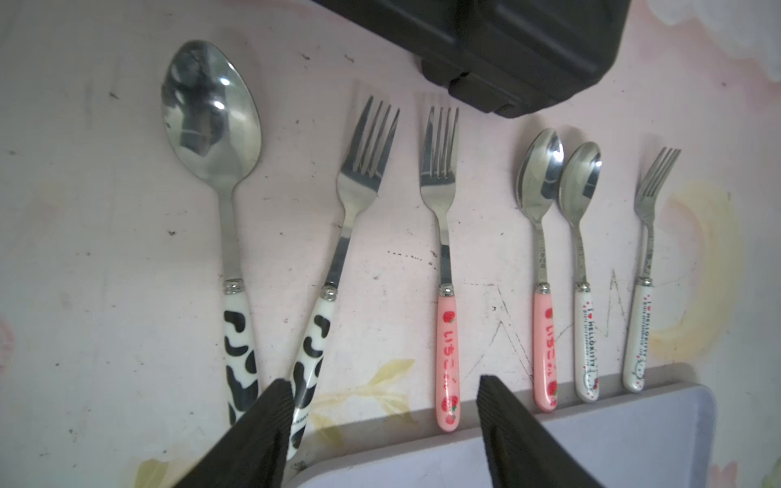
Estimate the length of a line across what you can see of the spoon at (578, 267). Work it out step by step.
True size ≈ 17.2 cm
Edge pixels: (577, 393), (580, 145)
Size in the image = √((580 − 577)² + (393 − 145)²) = 248 px
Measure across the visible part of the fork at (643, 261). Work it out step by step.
True size ≈ 17.8 cm
Edge pixels: (624, 386), (661, 149)
Size in the image = √((661 − 624)² + (386 − 149)²) = 240 px
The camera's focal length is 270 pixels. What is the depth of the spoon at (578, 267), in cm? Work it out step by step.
Distance = focal length × true size / size in the image = 270 × 17.2 / 248 = 18.7 cm
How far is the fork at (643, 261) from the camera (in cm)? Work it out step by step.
Distance = focal length × true size / size in the image = 270 × 17.8 / 240 = 20.0 cm
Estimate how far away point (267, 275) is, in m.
0.143
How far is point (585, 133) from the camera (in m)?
0.195
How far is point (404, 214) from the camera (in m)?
0.161
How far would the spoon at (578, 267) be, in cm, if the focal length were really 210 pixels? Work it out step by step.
Distance = focal length × true size / size in the image = 210 × 17.2 / 248 = 14.6 cm
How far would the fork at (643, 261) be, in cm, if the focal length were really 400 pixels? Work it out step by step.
Distance = focal length × true size / size in the image = 400 × 17.8 / 240 = 29.7 cm
